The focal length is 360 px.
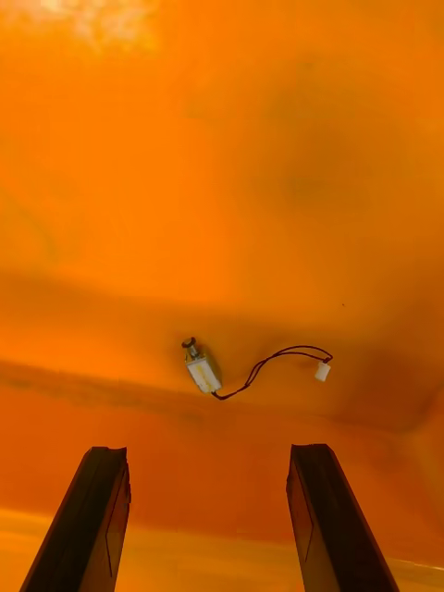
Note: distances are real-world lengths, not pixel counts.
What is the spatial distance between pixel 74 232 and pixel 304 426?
15.1cm

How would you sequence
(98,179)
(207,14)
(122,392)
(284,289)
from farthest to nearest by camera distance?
(122,392) → (284,289) → (98,179) → (207,14)

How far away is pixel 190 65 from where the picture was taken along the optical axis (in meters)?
0.12

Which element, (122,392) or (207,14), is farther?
(122,392)

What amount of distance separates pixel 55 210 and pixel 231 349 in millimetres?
98

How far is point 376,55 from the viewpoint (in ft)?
0.38

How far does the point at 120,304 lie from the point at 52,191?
0.178 ft

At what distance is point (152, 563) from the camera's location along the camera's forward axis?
0.15 meters

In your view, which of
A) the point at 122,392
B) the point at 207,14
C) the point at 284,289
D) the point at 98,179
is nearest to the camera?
the point at 207,14

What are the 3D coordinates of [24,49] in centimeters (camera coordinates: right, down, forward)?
(-6.0, -7.6, 11.5)

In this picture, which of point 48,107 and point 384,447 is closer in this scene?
point 48,107

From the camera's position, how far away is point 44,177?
135mm

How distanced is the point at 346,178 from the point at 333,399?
0.380 feet

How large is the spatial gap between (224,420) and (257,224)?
0.10m

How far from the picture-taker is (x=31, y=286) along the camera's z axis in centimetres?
15.7

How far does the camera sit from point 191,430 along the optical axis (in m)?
0.18

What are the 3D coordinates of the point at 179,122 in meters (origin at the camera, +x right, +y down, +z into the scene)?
(-0.012, -0.057, 0.126)

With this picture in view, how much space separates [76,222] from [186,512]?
123 mm

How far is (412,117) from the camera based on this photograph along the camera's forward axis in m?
0.13

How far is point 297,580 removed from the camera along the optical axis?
0.506 ft

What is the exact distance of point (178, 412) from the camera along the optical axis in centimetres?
18.3

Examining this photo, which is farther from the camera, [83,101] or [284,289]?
[284,289]

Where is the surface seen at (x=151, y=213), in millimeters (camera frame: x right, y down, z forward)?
(-24, -29, 142)
